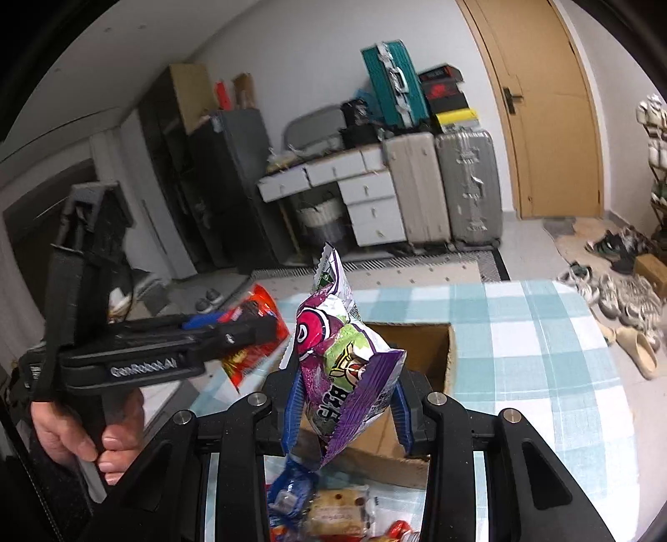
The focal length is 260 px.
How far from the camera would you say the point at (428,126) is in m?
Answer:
1.24 metres.
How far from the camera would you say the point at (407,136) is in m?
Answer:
1.27 metres.
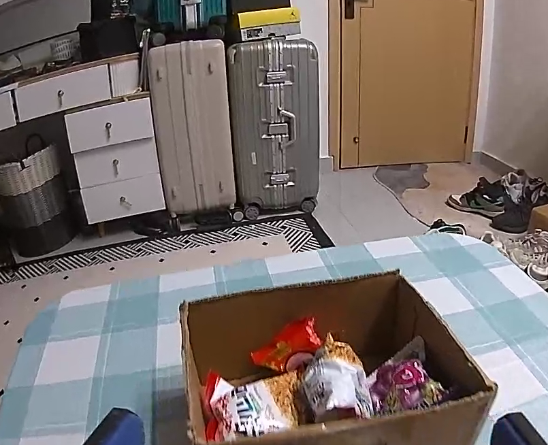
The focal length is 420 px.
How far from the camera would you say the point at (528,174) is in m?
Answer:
2.05 metres.
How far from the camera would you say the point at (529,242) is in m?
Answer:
1.34 metres.
